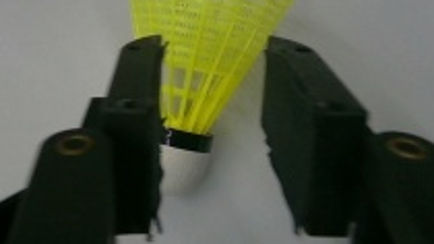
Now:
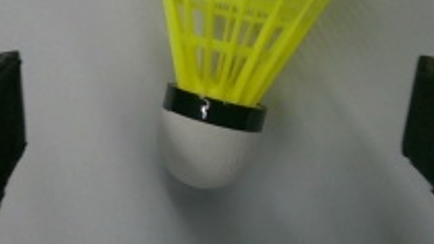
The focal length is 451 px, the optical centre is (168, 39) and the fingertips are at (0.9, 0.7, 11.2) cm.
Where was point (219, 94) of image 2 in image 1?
[179, 125]
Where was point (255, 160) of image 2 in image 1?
[208, 174]
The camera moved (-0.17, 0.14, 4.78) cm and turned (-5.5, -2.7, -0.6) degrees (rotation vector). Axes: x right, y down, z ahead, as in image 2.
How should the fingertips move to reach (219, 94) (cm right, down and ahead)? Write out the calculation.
In image 1: (179, 125)
Lens distortion: small
With the camera's turn undone = (179, 125) rotated by (5.5, 2.7, 0.6) degrees = (199, 81)
Shift in x = 199 − 219 = -20 px
Pixels from centre = 199 − 168 = 31 px
Depth = (focal length × move right − pixels from centre × move ahead) ÷ shift = (451 × (-0.17) − 31 × 4.78) ÷ (-20) = (-76.67 − 148.18) ÷ (-20) = -224.85 ÷ (-20) = 11.2 cm
Right of the camera = (x − centre x) × depth ÷ focal length = (219 − 168) × 11.2 ÷ 451 = 1.3 cm
Down from the camera = (y − centre y) × depth ÷ focal length = (94 − 39) × 11.2 ÷ 451 = 1.4 cm
Offset = (right, down, depth) − fingertips = (1.3, 1.4, 11.2) − (0.9, 0.7, 11.2) = (0.4, 0.7, 0.0) cm
Between the fingers? yes
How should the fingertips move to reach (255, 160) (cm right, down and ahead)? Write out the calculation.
In image 1: (208, 174)
Lens distortion: small
With the camera's turn undone = (208, 174) rotated by (5.5, 2.7, 0.6) degrees = (227, 129)
Shift in y = 129 − 160 = -31 px
Pixels from centre = 129 − 39 = 90 px
Depth = (focal length × move down − pixels from centre × move ahead) ÷ shift = (451 × 0.14 − 90 × 4.78) ÷ (-31) = (63.14 − 430.2) ÷ (-31) = -367.06 ÷ (-31) = 11.8 cm
Right of the camera = (x − centre x) × depth ÷ focal length = (255 − 168) × 11.8 ÷ 451 = 2.3 cm
Down from the camera = (y − centre y) × depth ÷ focal length = (160 − 39) × 11.8 ÷ 451 = 3.2 cm
Offset = (right, down, depth) − fingertips = (2.3, 3.2, 11.8) − (0.9, 0.7, 11.2) = (1.4, 2.5, 0.6) cm
Between the fingers? no
